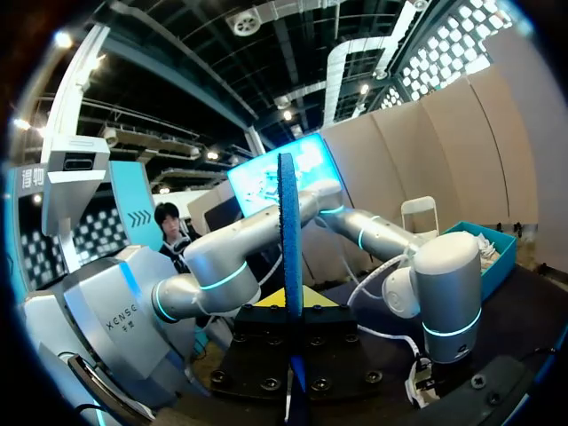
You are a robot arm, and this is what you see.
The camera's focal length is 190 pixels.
Query: How far off is pixel column 422, row 161 from whoever took this picture? Tell me briefly.
Result: The range from the camera to pixel column 422, row 161 is 1.80 metres.
Query: How far off is pixel column 395, row 122 from whoever took this picture? Tell me briefly.
Result: The range from the camera to pixel column 395, row 122 is 1.77 metres.
Query: How far off is pixel column 416, row 271 from whoever took this picture? Tell me briefly.
Result: The range from the camera to pixel column 416, row 271 is 0.19 metres.
